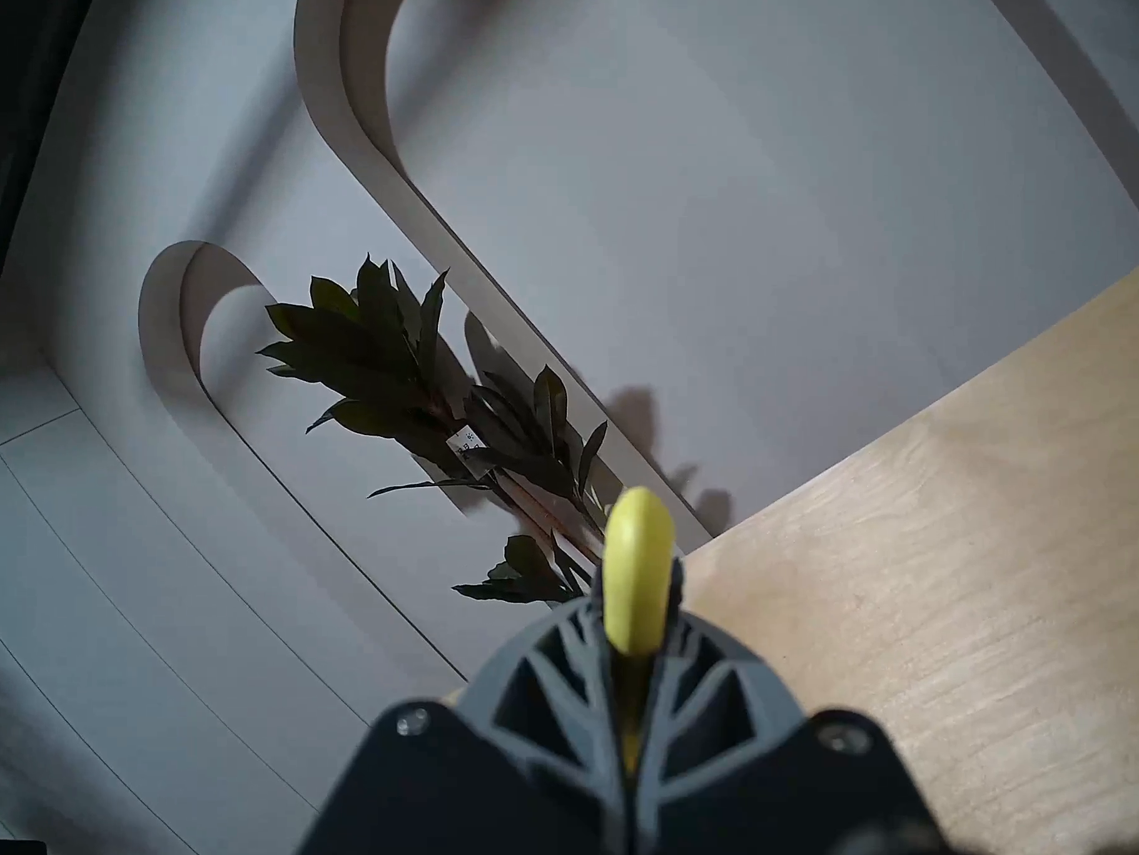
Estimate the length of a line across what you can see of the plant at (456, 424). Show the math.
Real span ≈ 85.8 cm
Edge pixels: (323, 278), (558, 536)
Apparent span = √((558 − 323)² + (536 − 278)²) = 349 px
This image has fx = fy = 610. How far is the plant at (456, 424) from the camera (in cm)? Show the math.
Distance from the camera = focal length × real span / apparent span = 610 × 85.8 / 349 = 150.0 cm
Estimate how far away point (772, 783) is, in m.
0.068
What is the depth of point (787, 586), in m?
0.370
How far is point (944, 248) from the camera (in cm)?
121.7
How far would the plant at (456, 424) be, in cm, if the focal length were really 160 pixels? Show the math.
Distance from the camera = focal length × real span / apparent span = 160 × 85.8 / 349 = 39.3 cm
